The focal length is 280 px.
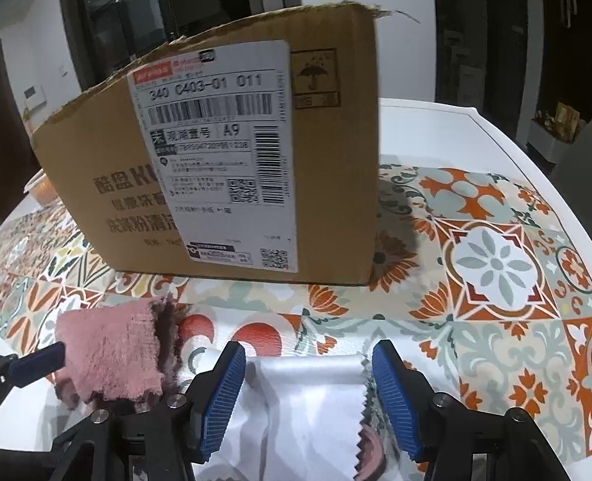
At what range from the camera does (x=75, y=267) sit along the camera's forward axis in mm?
241

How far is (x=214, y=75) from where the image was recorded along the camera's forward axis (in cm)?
9.0

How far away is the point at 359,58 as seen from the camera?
0.08 m

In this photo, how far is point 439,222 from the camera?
0.657 ft

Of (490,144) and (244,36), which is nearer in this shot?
(244,36)

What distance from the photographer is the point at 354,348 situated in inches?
5.42

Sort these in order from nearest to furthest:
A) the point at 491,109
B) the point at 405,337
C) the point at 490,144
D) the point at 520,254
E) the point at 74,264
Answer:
the point at 405,337 < the point at 520,254 < the point at 74,264 < the point at 490,144 < the point at 491,109

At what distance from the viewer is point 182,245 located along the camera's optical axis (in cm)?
16.8

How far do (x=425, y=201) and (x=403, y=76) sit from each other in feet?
3.86

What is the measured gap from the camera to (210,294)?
18.1cm

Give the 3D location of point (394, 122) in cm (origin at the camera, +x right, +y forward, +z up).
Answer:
(14.7, 37.9, 18.4)

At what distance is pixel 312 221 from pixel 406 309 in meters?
0.08

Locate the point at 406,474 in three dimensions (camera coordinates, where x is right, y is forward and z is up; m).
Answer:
(0.049, 0.083, -0.102)

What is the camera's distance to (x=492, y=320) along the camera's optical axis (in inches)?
5.16

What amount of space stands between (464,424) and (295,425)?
0.07 meters

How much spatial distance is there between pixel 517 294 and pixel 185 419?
0.20 metres

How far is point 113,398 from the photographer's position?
9.7 centimetres

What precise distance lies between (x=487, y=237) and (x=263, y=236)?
17.0 cm

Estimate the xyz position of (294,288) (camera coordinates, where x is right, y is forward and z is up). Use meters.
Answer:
(-0.001, 0.174, -0.030)

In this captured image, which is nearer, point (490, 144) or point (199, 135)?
point (199, 135)

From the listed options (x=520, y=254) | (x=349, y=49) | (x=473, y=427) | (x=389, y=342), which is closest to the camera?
(x=473, y=427)

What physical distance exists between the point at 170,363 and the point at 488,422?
15.8cm
